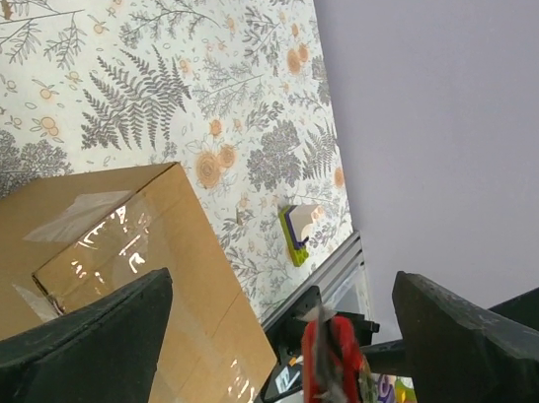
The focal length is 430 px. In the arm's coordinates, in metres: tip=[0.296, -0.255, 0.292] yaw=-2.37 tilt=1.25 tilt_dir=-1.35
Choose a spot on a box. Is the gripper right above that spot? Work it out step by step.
Box: at (89, 229)
Spot straight below the gripper: (82, 273)
Offset right in the picture ~ 0.003 m
Offset up in the picture ~ 0.022 m
Picture right, in the arm's axes = (cos(yaw), sin(yaw)) = (cos(-2.37), sin(-2.37)) = (-0.717, -0.697)
Picture up, in the arm's axes = (-sin(yaw), cos(yaw)) = (0.697, -0.717)
Move = offset right * picture right + offset up * picture up = 0.003 * (-0.717, -0.697) + 0.022 * (0.697, -0.717) = (0.013, -0.018) m
New position = tip + move = (0.296, -0.255) + (0.013, -0.018) = (0.309, -0.273) m
Distance to move = sqrt(0.013**2 + (-0.018)**2) = 0.022 m
Lined up (within 0.02 m)? 0.022 >= 0.02, so no
